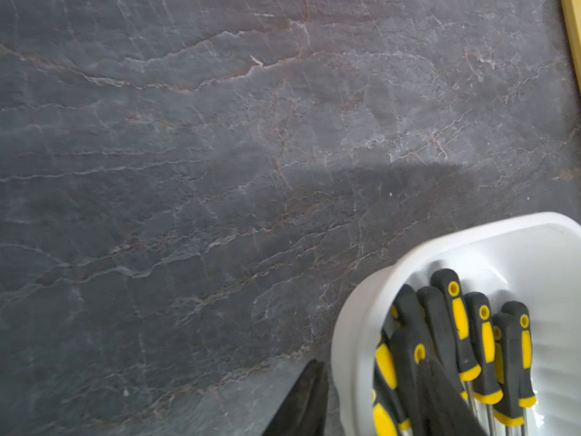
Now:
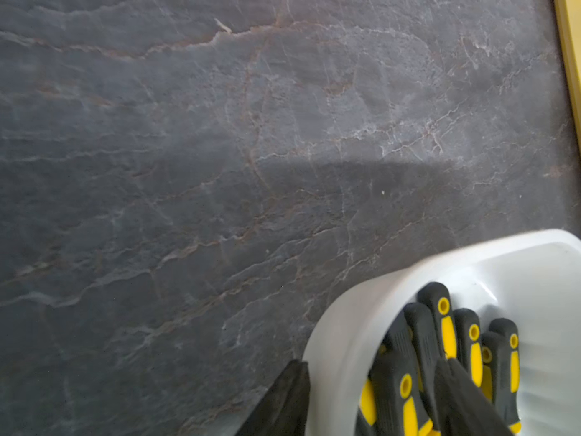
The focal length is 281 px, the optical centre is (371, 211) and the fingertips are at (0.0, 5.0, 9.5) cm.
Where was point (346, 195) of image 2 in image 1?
[357, 196]
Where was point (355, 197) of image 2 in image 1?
[365, 198]
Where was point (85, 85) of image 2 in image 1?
[156, 112]
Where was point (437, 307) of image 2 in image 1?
[447, 290]
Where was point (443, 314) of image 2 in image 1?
[454, 296]
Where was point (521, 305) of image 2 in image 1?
[531, 289]
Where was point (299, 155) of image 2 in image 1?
[317, 163]
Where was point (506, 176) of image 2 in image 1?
[512, 179]
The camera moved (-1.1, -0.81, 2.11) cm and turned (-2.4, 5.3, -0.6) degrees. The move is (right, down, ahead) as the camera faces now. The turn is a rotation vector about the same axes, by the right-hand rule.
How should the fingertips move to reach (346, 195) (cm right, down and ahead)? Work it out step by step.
In image 1: (357, 196)
Lens distortion: small
Corrected for the turn = (357, 196) rotated by (2.4, -5.3, 0.6) degrees = (331, 184)
Disparity in x = 331 − 346 = -15 px
Pixels from centre = 331 − 371 = -40 px
Depth = (focal length × move right − pixels from centre × move ahead) / disparity = (281 × (-1.1) − (-40) × 2.11) / (-15) = (-309.1 − (-84.4)) / (-15) = -224.7 / (-15) = 15.0 cm
Right of the camera = (x − centre x) × depth / focal length = (346 − 371) × 15.0 / 281 = -1.3 cm
Down from the camera = (y − centre y) × depth / focal length = (195 − 211) × 15.0 / 281 = -0.9 cm
From the fingertips = (right, down, depth) − fingertips = (-1.3, -0.9, 15.0) − (0.0, 5.0, 9.5) = (-1.3, -5.9, 5.5) cm
Is that point where the fingertips would close? no
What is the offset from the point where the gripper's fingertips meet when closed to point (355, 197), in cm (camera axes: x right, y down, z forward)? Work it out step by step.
In image 1: (365, 198)
Lens distortion: small
Corrected for the turn = (365, 198) rotated by (2.4, -5.3, 0.6) degrees = (339, 186)
Disparity in x = 339 − 355 = -16 px
Pixels from centre = 339 − 371 = -32 px
Depth = (focal length × move right − pixels from centre × move ahead) / disparity = (281 × (-1.1) − (-32) × 2.11) / (-16) = (-309.1 − (-67.52)) / (-16) = -241.58 / (-16) = 15.1 cm
Right of the camera = (x − centre x) × depth / focal length = (355 − 371) × 15.1 / 281 = -0.9 cm
Down from the camera = (y − centre y) × depth / focal length = (197 − 211) × 15.1 / 281 = -0.8 cm
From the fingertips = (right, down, depth) − fingertips = (-0.9, -0.8, 15.1) − (0.0, 5.0, 9.5) = (-0.9, -5.8, 5.6) cm
Is that point where the fingertips would close? no
